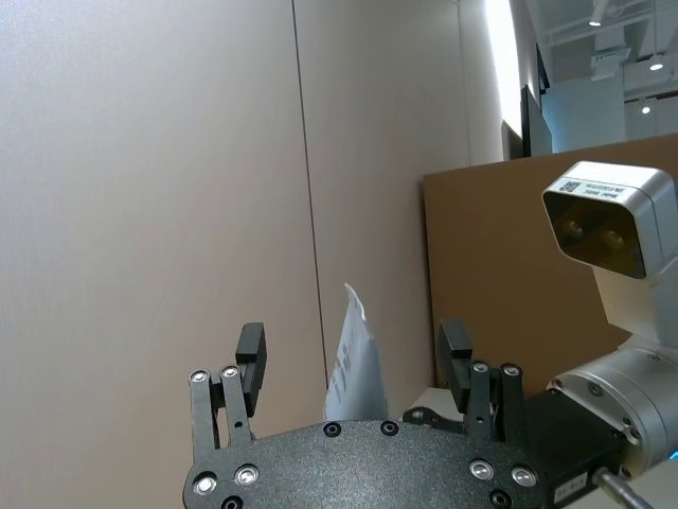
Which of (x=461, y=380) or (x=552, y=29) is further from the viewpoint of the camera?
(x=552, y=29)

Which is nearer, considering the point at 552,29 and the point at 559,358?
the point at 559,358

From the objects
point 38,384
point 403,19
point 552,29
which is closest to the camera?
point 38,384

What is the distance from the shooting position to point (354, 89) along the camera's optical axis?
29.38 inches

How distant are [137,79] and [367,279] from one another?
495 mm

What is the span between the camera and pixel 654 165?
75.5 cm

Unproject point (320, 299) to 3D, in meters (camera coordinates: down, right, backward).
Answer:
(0.065, -0.027, -0.637)

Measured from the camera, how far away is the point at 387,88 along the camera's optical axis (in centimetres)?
86.9

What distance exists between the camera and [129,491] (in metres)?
0.369

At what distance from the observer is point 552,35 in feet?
12.521

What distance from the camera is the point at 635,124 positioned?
390.4 centimetres

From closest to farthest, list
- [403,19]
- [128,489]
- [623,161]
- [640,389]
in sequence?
[640,389]
[128,489]
[623,161]
[403,19]

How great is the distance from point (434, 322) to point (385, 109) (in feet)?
1.692

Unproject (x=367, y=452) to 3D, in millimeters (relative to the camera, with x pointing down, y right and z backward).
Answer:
(61, 9, -129)

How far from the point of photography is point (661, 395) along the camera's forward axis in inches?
8.15

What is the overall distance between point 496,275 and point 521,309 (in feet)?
0.296

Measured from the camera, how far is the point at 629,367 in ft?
0.726

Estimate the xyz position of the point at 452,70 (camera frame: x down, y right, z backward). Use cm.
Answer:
(-58.3, 36.0, -129.8)

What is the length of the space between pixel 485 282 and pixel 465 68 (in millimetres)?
861

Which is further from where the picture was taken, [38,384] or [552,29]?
[552,29]

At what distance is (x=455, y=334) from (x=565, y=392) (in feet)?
0.350

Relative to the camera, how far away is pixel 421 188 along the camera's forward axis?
1019 millimetres

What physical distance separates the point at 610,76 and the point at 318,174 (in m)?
4.162
